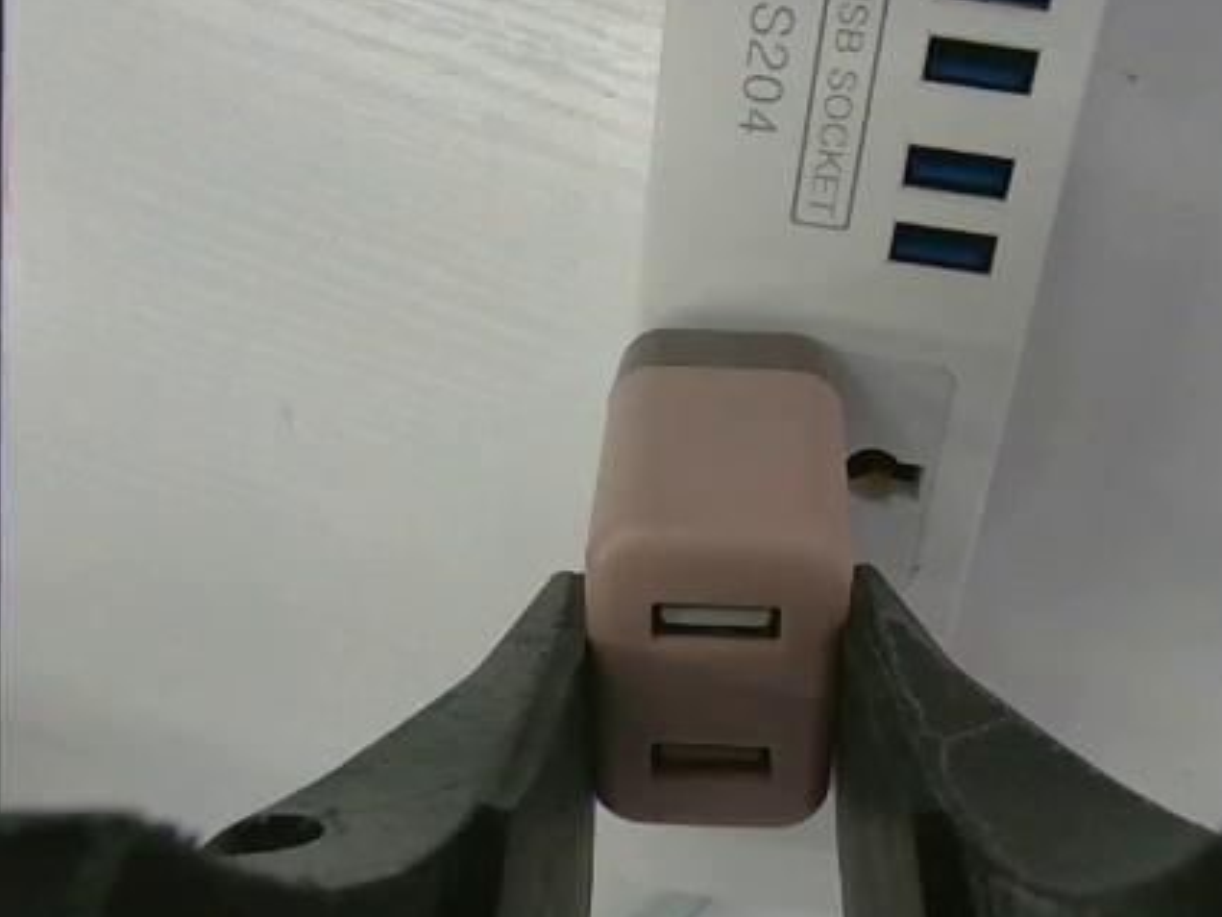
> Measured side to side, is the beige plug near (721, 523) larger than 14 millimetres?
Yes.
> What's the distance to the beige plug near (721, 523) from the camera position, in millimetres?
120 millimetres.
